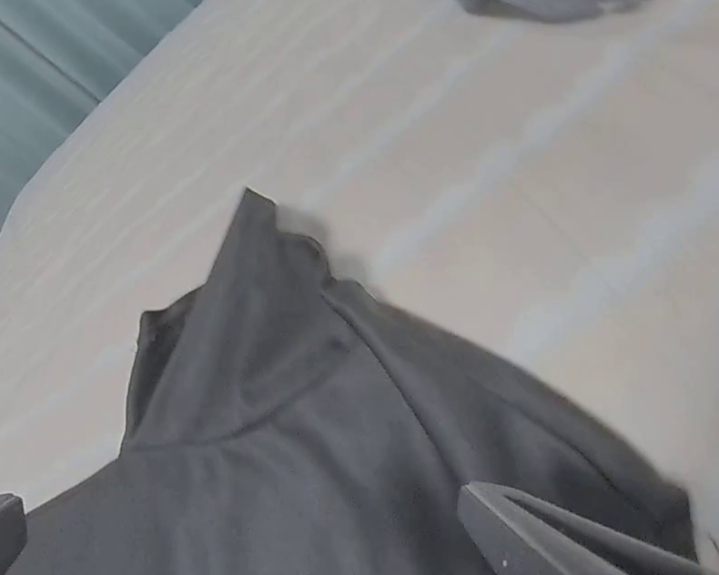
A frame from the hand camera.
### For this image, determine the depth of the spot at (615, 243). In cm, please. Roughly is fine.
That's 17 cm.

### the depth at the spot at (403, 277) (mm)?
Its depth is about 218 mm.

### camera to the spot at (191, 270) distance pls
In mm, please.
Somewhere near 323 mm.

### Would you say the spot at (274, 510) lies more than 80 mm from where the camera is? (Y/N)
Y

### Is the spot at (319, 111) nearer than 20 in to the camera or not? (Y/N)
Y

